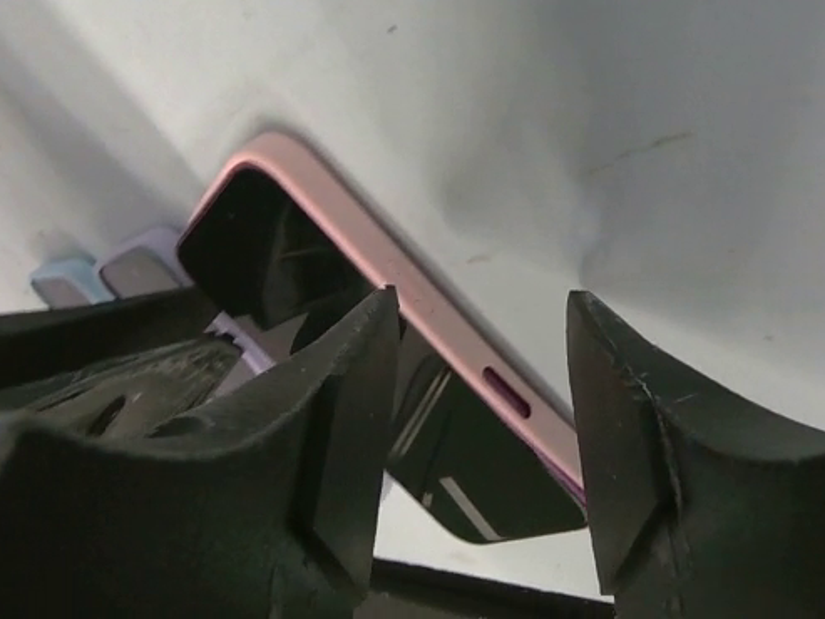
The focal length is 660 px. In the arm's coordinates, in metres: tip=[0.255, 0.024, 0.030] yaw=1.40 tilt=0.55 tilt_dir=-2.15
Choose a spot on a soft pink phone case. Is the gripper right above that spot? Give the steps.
Soft pink phone case: at (281, 156)
Where the gripper would land: (517, 254)
Gap right in the picture ≈ -0.068 m
Gap up in the picture ≈ 0.011 m
Picture right, in the arm's axes = (cos(yaw), sin(yaw)) = (cos(1.40), sin(1.40)) = (0.170, 0.985)
Picture up, in the arm's axes = (-sin(yaw), cos(yaw)) = (-0.985, 0.170)
Move = gap right × picture right + gap up × picture up = -0.068 × (0.170, 0.985) + 0.011 × (-0.985, 0.170) = (-0.022, -0.065) m
Goal = tip + move = (0.255, 0.024) + (-0.022, -0.065) = (0.233, -0.041) m
Distance to move = √((-0.022)² + (-0.065)²) = 0.069 m
Lined up (within 0.02 m)? 0.069 ≥ 0.02, so no
